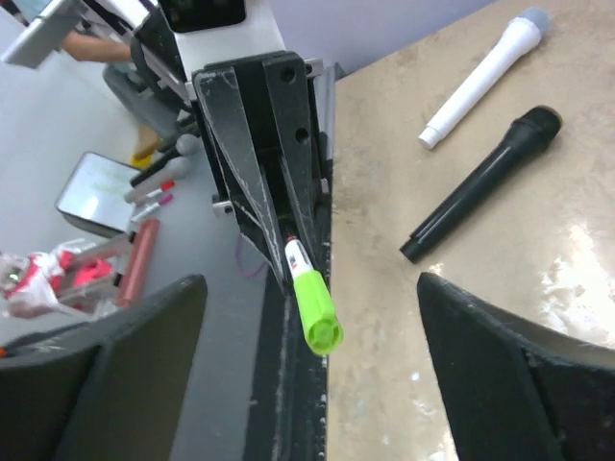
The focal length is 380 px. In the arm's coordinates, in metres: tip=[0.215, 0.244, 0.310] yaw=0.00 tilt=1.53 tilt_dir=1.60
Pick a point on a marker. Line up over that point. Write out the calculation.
Marker: pixel (323, 331)
Going straight down, the gripper lands at: (311, 281)
Gap right in the image: about 0.014 m
Gap up in the image: about -0.029 m
Image right, in the arm's axes = (cos(yaw), sin(yaw)) = (cos(0.00), sin(0.00)) = (1.000, 0.000)
Image up, in the arm's axes = (-sin(yaw), cos(yaw)) = (0.000, 1.000)
Move = gap right * image right + gap up * image up = 0.014 * (1.000, 0.000) + (-0.029) * (0.000, 1.000) = (0.014, -0.029) m
Target = tip + move = (0.215, 0.244) + (0.014, -0.029) = (0.229, 0.215) m
Distance to move = sqrt(0.014^2 + (-0.029)^2) = 0.032 m
Lined up before the move (within 0.02 m)? 0.032 >= 0.02, so no
